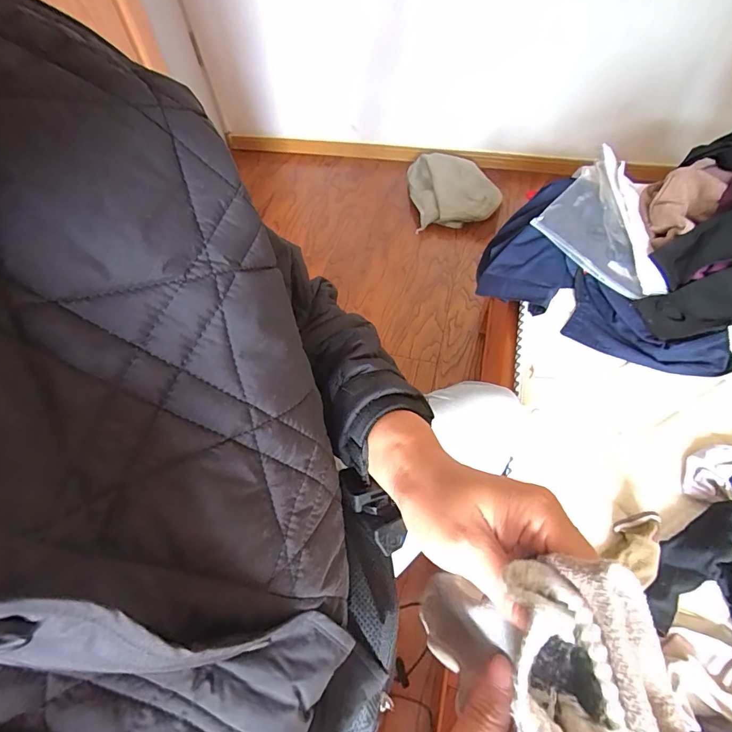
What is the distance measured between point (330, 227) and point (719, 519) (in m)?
1.565

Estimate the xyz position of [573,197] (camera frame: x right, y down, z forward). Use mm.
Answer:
(390, -317, 761)

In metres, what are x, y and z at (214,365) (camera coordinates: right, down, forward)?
(-0.064, 0.000, 0.175)

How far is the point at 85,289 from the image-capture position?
0.483ft

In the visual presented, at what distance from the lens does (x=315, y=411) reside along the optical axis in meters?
0.229

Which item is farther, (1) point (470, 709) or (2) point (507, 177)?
(2) point (507, 177)

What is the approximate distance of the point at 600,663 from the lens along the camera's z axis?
0.152 meters

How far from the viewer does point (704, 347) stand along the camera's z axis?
0.669 meters

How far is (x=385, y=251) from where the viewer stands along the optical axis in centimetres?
171.2

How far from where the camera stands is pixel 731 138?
2.514 feet

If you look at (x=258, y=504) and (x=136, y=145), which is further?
(x=258, y=504)

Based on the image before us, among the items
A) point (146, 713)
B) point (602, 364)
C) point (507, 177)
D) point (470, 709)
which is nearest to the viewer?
point (146, 713)

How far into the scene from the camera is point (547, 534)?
187mm

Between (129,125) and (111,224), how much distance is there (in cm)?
4.2

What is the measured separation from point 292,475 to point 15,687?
11.5cm

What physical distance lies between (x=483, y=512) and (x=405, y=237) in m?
1.630

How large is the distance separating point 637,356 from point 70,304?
781 mm

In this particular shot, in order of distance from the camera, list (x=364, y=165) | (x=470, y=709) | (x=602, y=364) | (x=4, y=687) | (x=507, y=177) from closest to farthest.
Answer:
(x=4, y=687) → (x=470, y=709) → (x=602, y=364) → (x=507, y=177) → (x=364, y=165)

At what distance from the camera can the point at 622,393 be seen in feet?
2.183

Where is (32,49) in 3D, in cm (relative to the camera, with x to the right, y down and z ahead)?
(-12.3, -11.6, 15.0)

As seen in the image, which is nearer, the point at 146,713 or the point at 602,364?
the point at 146,713

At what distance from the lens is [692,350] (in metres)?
0.672

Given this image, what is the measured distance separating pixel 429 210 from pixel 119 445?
5.379 ft
